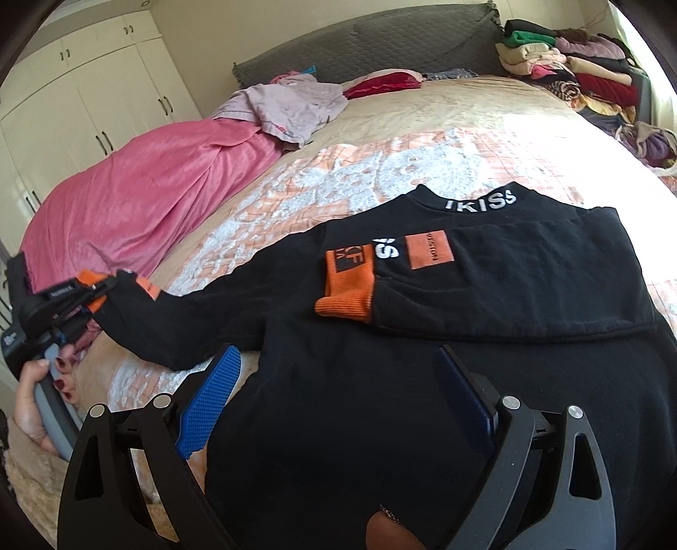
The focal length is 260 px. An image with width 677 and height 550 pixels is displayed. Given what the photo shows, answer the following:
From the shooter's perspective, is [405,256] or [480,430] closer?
[480,430]

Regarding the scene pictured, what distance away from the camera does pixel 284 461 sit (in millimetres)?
142

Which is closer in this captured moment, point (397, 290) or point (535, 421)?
point (535, 421)

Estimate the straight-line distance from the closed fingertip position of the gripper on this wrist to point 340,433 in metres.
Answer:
0.068

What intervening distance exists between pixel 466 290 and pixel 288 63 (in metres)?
2.210

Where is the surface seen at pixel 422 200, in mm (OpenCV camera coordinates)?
(103, -93, 292)

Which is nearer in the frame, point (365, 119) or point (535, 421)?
point (535, 421)

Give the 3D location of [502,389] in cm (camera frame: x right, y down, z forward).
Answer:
(11.0, 7.4, 13.5)

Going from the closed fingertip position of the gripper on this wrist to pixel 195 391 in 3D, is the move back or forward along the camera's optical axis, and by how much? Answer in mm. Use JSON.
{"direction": "back", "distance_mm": 54}

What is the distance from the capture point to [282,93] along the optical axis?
2.682 feet

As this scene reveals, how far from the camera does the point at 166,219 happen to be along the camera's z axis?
488 millimetres

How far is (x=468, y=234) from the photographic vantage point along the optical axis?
239mm

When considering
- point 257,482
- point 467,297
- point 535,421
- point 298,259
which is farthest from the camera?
point 298,259

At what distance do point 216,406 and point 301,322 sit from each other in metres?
0.147

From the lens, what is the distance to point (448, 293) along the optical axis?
0.197m

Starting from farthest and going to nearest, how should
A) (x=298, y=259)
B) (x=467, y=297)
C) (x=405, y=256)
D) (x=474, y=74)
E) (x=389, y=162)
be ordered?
(x=474, y=74) > (x=389, y=162) > (x=298, y=259) > (x=405, y=256) > (x=467, y=297)

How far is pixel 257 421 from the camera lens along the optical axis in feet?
0.540

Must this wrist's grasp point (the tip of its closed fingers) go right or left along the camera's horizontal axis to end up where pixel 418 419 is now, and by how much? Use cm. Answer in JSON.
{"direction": "right", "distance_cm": 5.1}

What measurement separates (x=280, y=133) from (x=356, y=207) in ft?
1.733

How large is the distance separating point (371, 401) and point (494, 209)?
0.802 ft

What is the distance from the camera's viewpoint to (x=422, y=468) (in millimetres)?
117

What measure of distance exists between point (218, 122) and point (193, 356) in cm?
75.3

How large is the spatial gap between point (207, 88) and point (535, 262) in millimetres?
2954

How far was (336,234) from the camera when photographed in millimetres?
301

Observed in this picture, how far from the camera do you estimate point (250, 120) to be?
0.706 metres

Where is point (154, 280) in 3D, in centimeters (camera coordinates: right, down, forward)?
(-40.0, 0.6, 47.1)

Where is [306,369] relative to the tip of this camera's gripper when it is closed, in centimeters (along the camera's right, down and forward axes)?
(-2.5, 3.7, 6.8)
